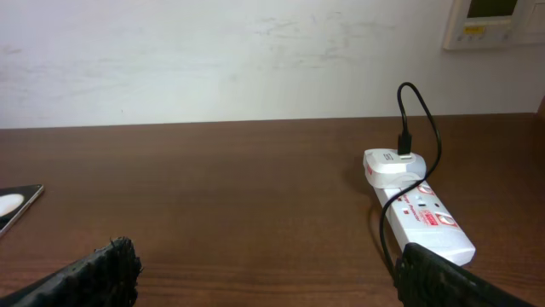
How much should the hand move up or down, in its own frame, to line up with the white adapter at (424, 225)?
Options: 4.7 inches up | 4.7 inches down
4.7 inches down
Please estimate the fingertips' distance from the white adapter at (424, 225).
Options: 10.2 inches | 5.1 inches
10.2 inches
